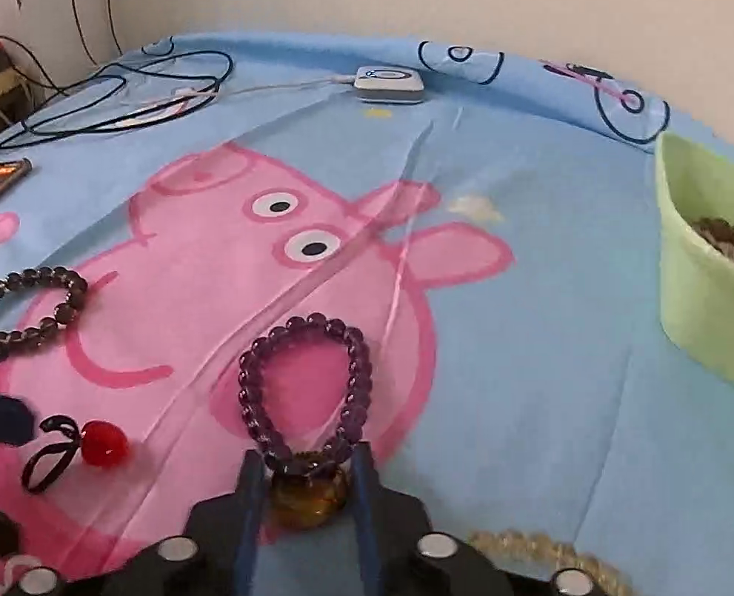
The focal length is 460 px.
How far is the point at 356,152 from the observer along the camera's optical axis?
27.7cm

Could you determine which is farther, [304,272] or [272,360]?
[304,272]

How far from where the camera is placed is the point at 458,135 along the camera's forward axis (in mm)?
304

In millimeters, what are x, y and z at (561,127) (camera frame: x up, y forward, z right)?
(142, 332, 162)

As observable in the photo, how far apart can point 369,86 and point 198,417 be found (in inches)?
12.61

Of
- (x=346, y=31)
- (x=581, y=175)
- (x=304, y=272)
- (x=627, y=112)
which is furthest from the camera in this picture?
(x=346, y=31)

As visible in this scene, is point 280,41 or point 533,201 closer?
point 533,201

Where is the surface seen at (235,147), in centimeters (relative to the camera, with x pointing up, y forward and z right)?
(10.3, 28.6, -8.5)

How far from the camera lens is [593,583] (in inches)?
2.47

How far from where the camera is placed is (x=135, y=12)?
1.770 ft

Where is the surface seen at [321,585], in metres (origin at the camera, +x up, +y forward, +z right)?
(-0.073, 0.099, -0.010)

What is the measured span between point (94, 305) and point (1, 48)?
0.69 meters

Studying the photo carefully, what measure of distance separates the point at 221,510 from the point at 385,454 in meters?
0.06

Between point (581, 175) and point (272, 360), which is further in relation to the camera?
point (581, 175)

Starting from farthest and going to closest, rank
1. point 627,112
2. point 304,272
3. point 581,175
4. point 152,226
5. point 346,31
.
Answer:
point 346,31
point 627,112
point 581,175
point 152,226
point 304,272

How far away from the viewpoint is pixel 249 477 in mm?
101

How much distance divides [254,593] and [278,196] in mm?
193

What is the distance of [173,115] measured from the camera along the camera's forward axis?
1.139ft

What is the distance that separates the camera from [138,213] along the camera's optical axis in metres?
0.23

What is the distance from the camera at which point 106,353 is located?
6.11 inches

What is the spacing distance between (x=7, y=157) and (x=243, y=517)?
0.45 m

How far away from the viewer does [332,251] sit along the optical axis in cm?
20.0

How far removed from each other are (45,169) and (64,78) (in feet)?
1.42
